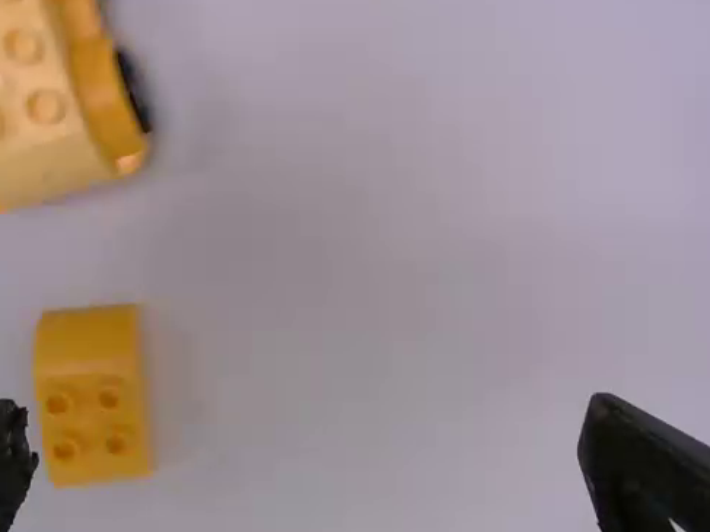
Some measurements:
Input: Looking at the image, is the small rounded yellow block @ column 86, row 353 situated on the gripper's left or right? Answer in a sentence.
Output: With respect to the fingers, the small rounded yellow block @ column 86, row 353 is located on the left.
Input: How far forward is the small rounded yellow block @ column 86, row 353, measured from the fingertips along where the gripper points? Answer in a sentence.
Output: Looking down the gripper's axis, the fingertips are behind the small rounded yellow block @ column 86, row 353 by 6.3 centimetres.
